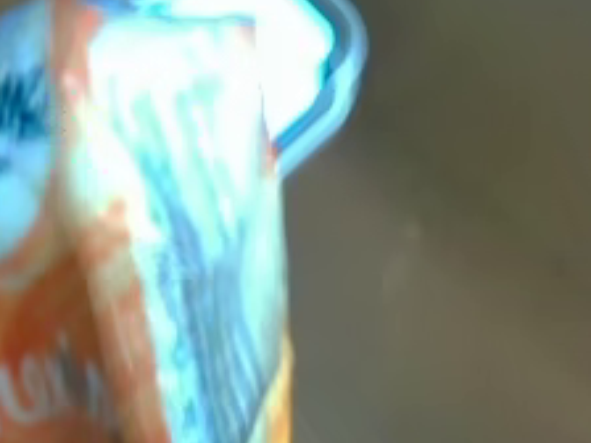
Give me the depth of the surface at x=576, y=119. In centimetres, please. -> 37.4 centimetres
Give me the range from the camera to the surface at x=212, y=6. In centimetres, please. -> 31.9 centimetres
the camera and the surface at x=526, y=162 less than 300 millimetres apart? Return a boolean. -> False
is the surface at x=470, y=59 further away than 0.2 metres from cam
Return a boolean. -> True
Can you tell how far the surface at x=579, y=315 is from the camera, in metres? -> 0.450 metres
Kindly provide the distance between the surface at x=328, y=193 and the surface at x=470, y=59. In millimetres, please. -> 90 millimetres
